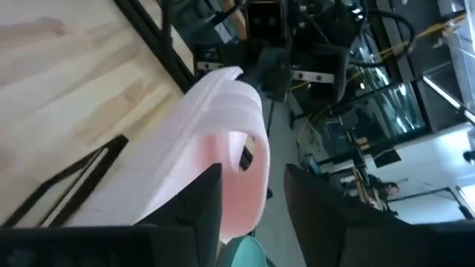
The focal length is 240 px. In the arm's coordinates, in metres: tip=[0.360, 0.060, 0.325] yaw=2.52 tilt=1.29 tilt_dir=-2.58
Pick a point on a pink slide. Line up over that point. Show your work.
Pink slide: pixel (200, 128)
Spot straight below the gripper: below the picture
Offset right in the picture ≈ -0.002 m
Offset up in the picture ≈ 0.048 m
Picture right, in the arm's axes = (cos(yaw), sin(yaw)) = (cos(2.52), sin(2.52)) = (-0.813, 0.582)
Picture up, in the arm's axes = (-sin(yaw), cos(yaw)) = (-0.582, -0.813)
Move = offset right × picture right + offset up × picture up = -0.002 × (-0.813, 0.582) + 0.048 × (-0.582, -0.813) = (-0.026, -0.040) m
New position = tip + move = (0.360, 0.060) + (-0.026, -0.040) = (0.334, 0.020) m
Length of the move = √((-0.026)² + (-0.040)²) = 0.048 m
Lined up already (within 0.02 m)? 0.048 ≥ 0.02, so no
